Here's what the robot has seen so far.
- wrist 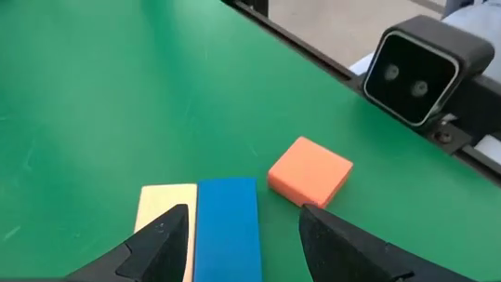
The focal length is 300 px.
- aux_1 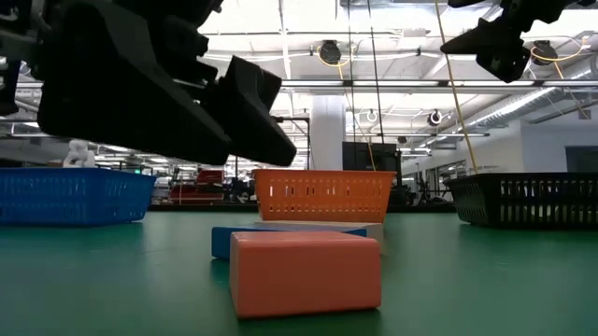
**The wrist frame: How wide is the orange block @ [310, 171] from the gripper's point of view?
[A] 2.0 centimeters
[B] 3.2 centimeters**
B

